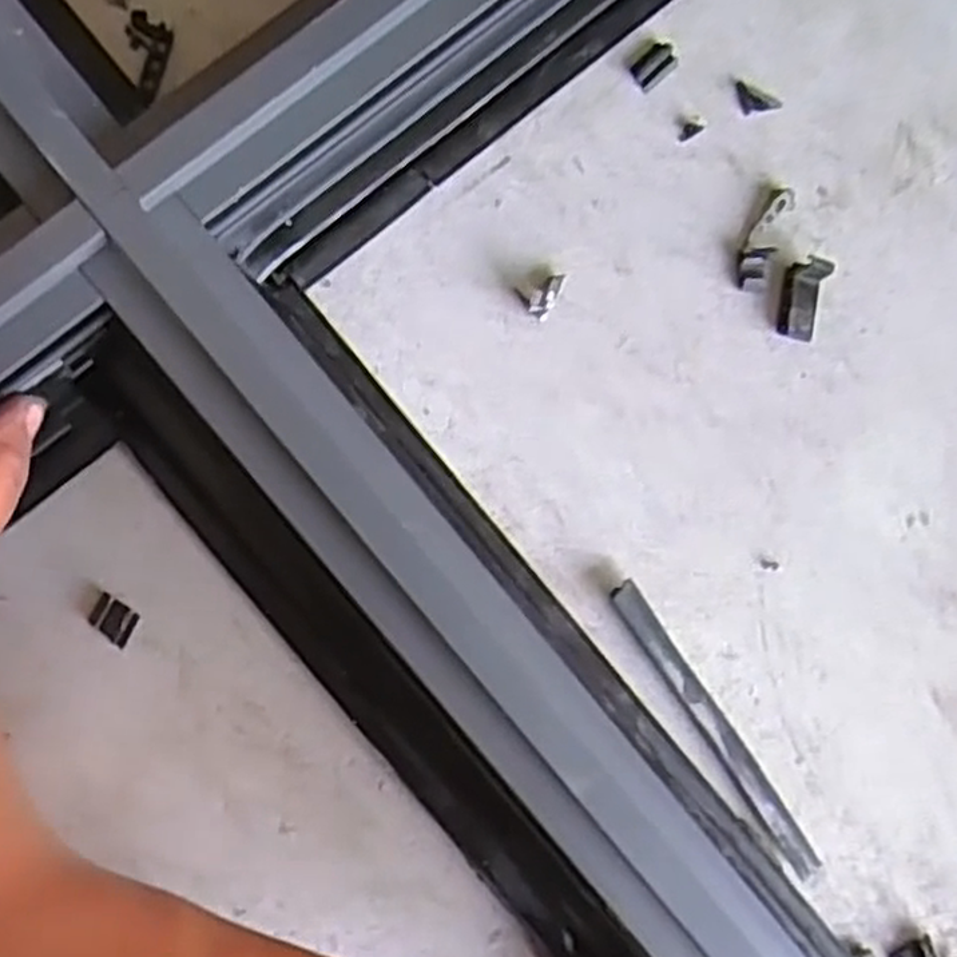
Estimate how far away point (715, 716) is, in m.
0.37
